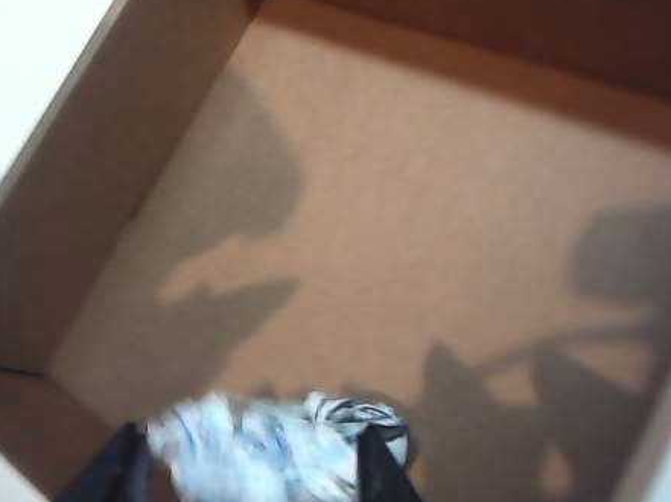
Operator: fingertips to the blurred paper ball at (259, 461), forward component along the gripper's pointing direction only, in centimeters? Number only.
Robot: 6.7
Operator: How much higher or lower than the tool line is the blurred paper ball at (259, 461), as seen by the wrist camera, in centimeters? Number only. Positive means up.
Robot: -9.2
